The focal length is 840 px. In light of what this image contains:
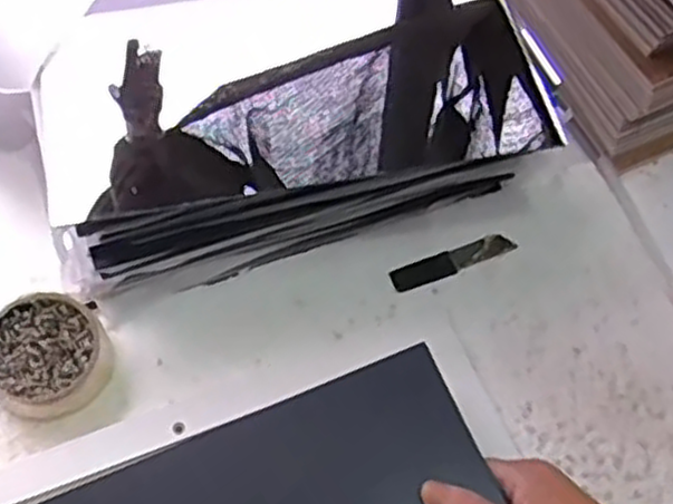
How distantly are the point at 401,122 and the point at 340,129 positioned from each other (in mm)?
246

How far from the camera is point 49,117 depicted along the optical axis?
5.258ft

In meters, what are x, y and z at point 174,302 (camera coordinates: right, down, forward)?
(-0.126, 0.040, 0.653)

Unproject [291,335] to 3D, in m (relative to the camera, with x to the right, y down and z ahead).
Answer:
(-0.034, 0.064, 0.643)

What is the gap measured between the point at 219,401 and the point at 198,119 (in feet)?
3.682

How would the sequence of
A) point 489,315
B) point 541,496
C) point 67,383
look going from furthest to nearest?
1. point 489,315
2. point 67,383
3. point 541,496

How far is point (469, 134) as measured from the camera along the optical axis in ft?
6.422

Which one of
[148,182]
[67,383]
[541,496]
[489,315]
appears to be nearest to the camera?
[541,496]

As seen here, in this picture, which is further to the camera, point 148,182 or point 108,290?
point 148,182

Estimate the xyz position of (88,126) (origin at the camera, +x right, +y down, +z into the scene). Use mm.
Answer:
(-485, -246, 1632)

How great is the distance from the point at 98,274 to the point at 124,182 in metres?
1.050

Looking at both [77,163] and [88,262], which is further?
[77,163]

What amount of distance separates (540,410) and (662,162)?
262 mm

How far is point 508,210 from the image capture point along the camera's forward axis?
0.707 meters

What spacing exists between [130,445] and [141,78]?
1087 millimetres

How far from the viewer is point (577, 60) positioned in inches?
29.38

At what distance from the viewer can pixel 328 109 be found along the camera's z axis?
1.704 metres

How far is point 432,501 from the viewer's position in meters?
0.530

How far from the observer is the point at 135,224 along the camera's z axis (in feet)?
1.985

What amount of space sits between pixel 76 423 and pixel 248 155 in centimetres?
111.2

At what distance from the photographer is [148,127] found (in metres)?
1.587

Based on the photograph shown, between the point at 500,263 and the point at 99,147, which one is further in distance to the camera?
the point at 99,147

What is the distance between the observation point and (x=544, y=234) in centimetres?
69.9
